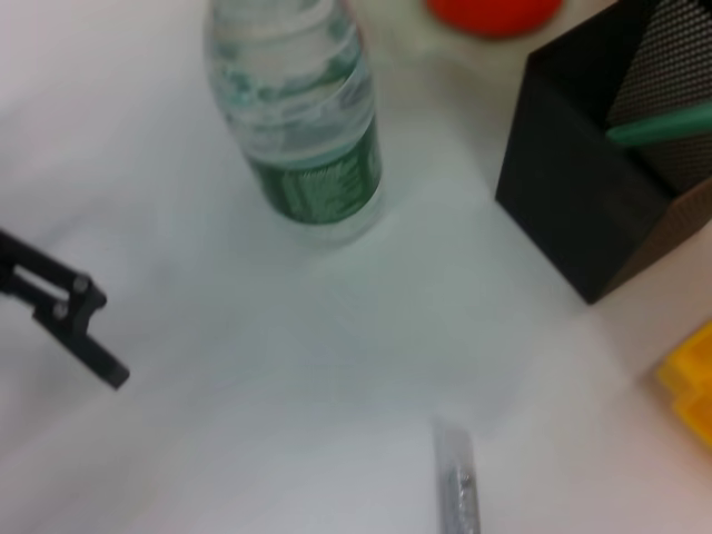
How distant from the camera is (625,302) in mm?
315

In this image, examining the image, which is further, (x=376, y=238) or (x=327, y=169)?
(x=376, y=238)

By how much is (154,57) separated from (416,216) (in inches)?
7.20

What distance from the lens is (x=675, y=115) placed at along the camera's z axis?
282mm

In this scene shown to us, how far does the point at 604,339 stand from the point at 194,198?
215 mm

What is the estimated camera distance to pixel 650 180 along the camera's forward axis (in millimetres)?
216

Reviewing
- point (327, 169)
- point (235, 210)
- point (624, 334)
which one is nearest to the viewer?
point (327, 169)

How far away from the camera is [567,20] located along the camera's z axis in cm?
37.1

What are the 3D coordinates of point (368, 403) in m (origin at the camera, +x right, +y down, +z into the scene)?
(0.003, 0.062, 0.307)

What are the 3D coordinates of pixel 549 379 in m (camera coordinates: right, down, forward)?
(0.084, 0.050, 0.305)

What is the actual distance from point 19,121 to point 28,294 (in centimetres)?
17.6

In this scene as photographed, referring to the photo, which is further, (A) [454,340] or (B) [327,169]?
(A) [454,340]

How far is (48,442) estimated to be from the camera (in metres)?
0.313

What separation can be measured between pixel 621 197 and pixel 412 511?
15.5cm

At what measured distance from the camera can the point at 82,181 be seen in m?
0.363

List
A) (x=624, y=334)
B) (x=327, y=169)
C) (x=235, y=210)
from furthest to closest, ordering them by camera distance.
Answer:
1. (x=235, y=210)
2. (x=624, y=334)
3. (x=327, y=169)

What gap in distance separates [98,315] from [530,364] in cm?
20.9

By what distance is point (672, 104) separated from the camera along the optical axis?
28.7 cm

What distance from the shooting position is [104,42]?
39.8cm

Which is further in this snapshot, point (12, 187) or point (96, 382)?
point (12, 187)

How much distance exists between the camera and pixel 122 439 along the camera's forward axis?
12.22 inches

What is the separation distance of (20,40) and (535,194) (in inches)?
12.49

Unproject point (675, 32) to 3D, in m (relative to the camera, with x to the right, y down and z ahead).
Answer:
(0.120, -0.091, 0.261)
